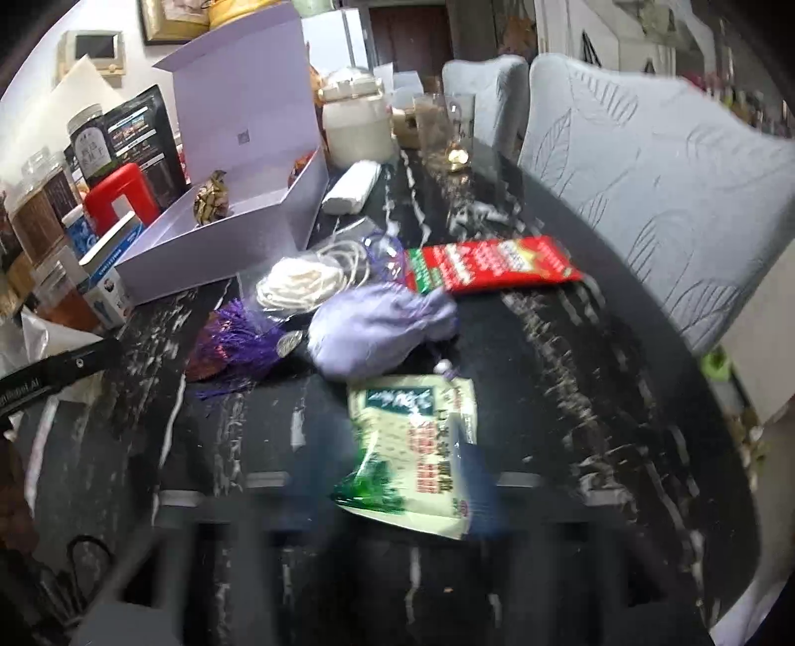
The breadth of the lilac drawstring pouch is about 0.044m.
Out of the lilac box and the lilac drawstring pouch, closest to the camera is the lilac drawstring pouch.
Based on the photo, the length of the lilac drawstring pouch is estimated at 0.079m.
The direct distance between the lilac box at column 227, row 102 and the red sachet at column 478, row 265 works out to 0.428m.
